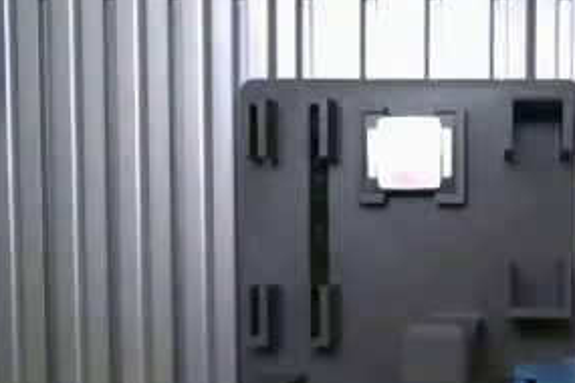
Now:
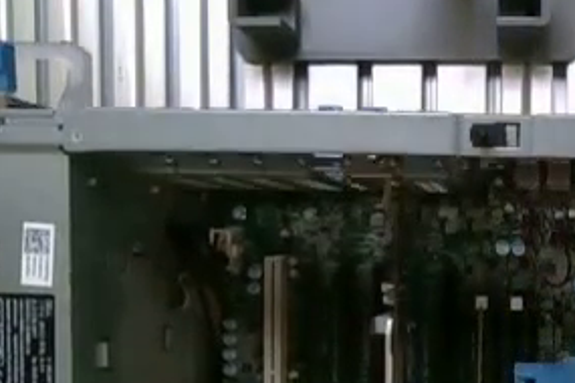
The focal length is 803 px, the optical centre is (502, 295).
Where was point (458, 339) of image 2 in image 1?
out of view
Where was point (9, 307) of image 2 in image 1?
out of view
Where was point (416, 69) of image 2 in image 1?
out of view
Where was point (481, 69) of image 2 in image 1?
out of view
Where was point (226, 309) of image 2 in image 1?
out of view
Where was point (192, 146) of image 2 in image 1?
out of view
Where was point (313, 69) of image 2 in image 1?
out of view
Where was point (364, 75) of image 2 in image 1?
out of view
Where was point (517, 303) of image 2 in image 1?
out of view
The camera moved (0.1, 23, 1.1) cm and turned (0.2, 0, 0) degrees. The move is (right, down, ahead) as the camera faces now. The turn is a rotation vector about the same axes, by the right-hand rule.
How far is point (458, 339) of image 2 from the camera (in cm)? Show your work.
Match in image 1: out of view, so can't triangulate
Depth by eye ≈ 47.4 cm
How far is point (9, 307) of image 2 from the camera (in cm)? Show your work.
Match in image 1: out of view, so can't triangulate
Depth by eye ≈ 32.6 cm
